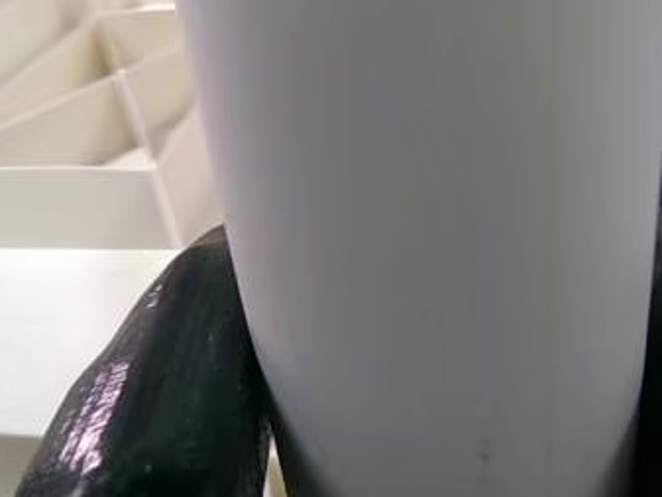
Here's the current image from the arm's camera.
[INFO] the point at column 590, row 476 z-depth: 6.5 cm
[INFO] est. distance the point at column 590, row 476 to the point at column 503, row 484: 0.8 cm
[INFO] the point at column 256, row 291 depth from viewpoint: 6.3 cm
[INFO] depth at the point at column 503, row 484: 6.3 cm
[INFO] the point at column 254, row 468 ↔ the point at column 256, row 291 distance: 1.7 cm
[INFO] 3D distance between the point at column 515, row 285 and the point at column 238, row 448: 2.6 cm
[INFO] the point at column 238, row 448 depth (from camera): 6.6 cm
